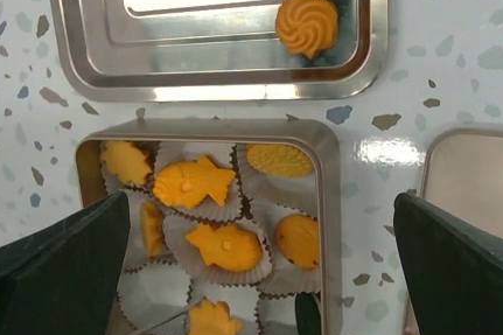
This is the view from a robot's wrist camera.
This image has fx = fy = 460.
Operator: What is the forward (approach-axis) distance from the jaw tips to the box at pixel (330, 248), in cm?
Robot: 6.6 centimeters.
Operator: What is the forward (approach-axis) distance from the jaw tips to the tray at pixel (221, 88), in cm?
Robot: 16.7 centimeters.
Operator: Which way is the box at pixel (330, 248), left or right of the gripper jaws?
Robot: Right.
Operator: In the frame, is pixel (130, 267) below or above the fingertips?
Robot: Below.
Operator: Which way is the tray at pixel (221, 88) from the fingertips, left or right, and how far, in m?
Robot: Left by 0.031 meters.
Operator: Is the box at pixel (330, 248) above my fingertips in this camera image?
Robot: No.
